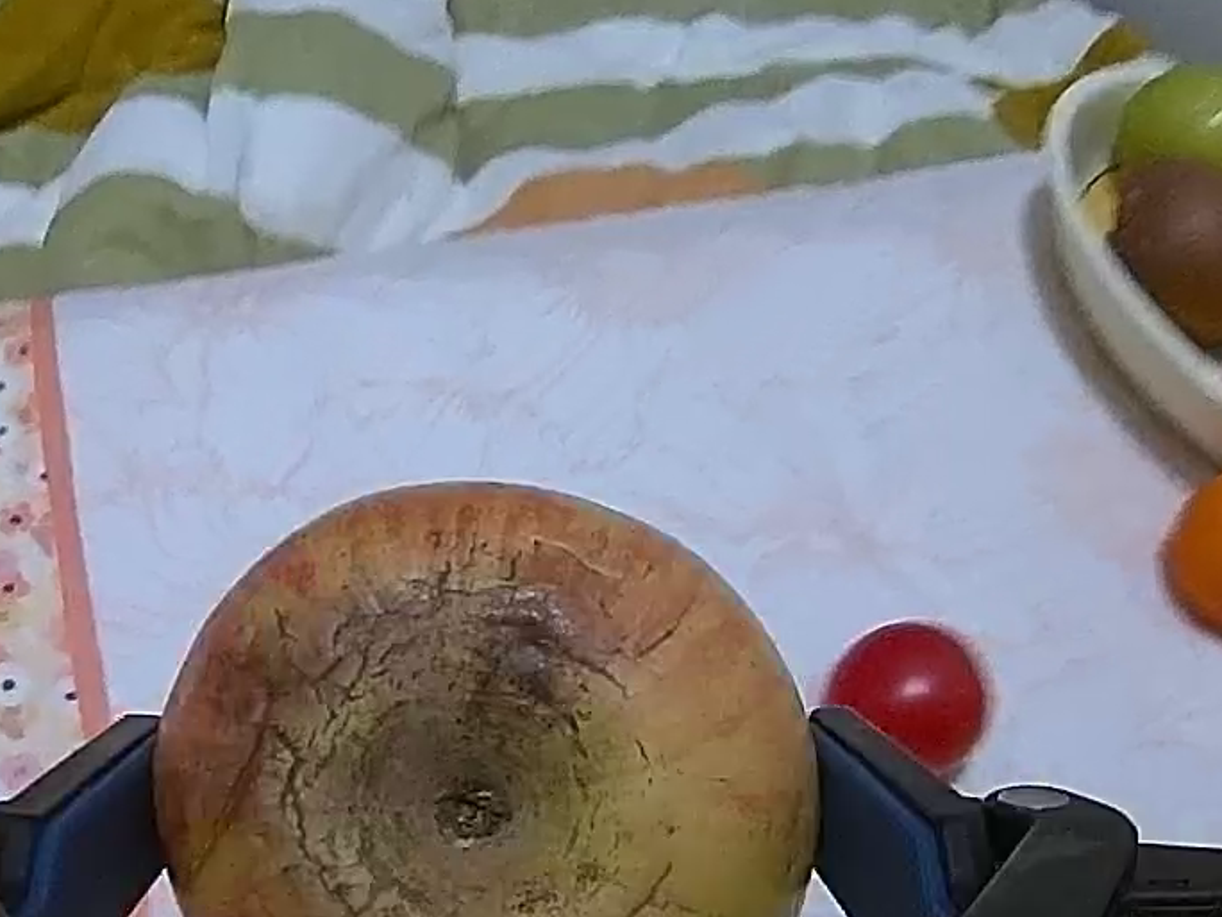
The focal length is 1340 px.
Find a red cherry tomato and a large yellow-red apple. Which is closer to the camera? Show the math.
Red cherry tomato: pixel (913, 685), depth ≈ 23.9 cm
Large yellow-red apple: pixel (486, 782), depth ≈ 12.2 cm
Comparison: 12.2 < 23.9
Closer to the camera: large yellow-red apple
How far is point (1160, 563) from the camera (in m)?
0.299
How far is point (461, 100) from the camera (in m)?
0.717
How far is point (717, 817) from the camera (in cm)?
12.2
